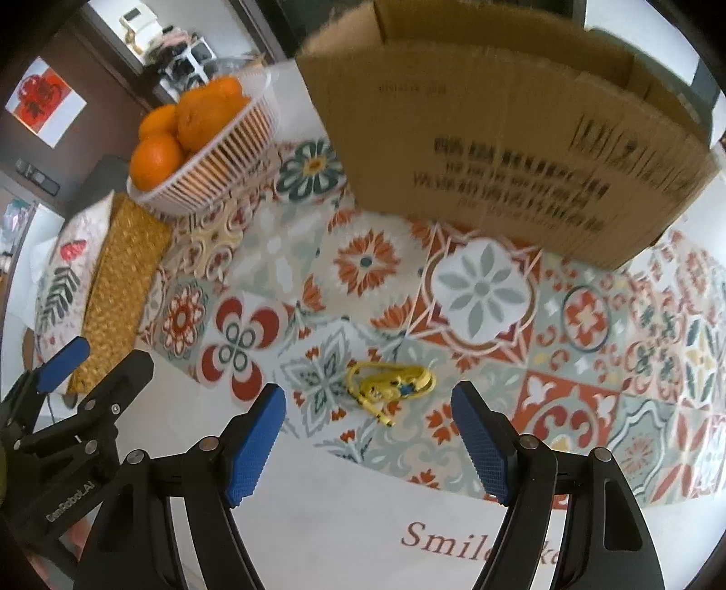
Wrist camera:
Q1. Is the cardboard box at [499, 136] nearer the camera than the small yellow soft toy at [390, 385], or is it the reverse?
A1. cardboard box

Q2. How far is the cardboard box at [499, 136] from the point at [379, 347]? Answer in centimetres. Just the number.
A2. 15.8

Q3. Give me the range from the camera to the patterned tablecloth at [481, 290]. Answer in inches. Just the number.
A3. 7.7

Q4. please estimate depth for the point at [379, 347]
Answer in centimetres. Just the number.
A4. 20.2

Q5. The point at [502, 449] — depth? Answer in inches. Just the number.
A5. 2.7

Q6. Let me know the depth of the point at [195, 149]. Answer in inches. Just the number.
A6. 8.6

